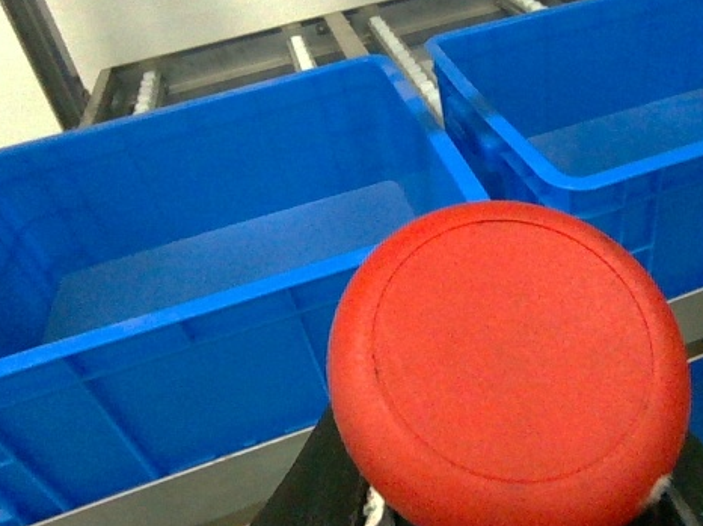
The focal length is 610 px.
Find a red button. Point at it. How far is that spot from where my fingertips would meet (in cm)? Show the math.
Where the fingertips would meet: at (474, 345), depth ≈ 10.0 cm
Red button: at (510, 385), depth ≈ 6.1 cm
Ahead = object depth − fingertip depth = 6.1 − 10.0 = -3.9 cm
Right of the fingertips ≈ 0.0 cm
Down from the fingertips ≈ -0.5 cm
Distance = √(ahead² + right² + down²) = √((-3.9)² + 0.0² + (-0.5)²) = 3.9 cm
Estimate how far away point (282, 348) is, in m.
0.398
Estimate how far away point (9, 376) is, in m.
0.349
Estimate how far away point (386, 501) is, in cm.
6.3
